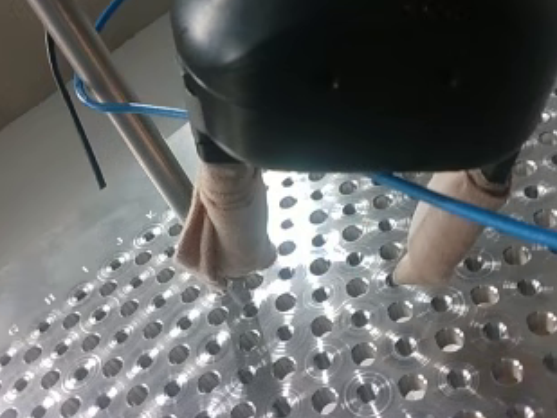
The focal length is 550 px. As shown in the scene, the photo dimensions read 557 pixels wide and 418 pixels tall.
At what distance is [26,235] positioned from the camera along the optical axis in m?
1.595

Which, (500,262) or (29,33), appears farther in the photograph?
(29,33)

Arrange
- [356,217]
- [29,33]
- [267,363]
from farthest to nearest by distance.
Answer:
[29,33] > [356,217] > [267,363]

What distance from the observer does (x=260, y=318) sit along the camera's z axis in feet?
0.672

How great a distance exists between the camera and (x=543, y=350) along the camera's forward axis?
157 millimetres

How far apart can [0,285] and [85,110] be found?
1.914 meters

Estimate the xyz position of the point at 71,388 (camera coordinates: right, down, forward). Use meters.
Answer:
(-0.079, 0.069, 0.214)

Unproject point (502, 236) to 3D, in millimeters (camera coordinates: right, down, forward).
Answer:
(80, 10, 191)

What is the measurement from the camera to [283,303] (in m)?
0.206

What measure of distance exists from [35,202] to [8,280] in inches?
60.93

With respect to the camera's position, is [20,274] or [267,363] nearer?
[267,363]

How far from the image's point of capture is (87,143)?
360 mm

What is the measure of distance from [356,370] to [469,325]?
0.128ft

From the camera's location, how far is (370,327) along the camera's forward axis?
184 mm

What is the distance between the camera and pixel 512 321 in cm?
16.7

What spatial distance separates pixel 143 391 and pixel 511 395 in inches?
4.96

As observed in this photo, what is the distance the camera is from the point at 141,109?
18.0cm
